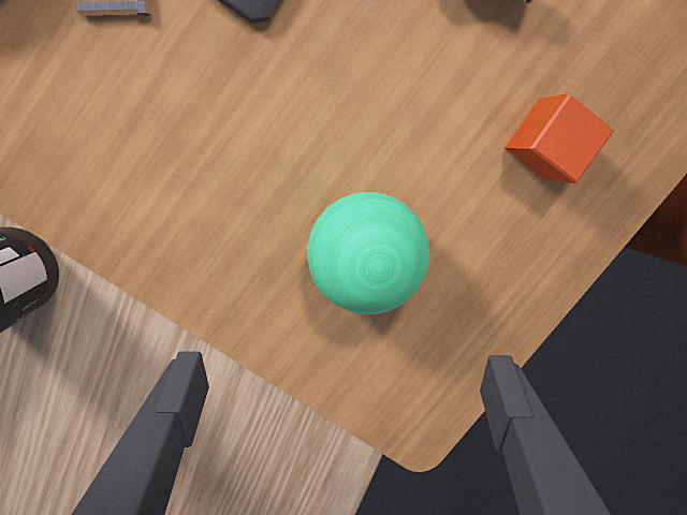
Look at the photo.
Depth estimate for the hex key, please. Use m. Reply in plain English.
Depth: 0.250 m.
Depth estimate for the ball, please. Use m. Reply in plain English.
Depth: 0.233 m.
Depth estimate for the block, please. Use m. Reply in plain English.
Depth: 0.263 m.
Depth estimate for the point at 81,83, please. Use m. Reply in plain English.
Depth: 0.262 m.
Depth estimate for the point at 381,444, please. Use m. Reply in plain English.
Depth: 0.333 m.
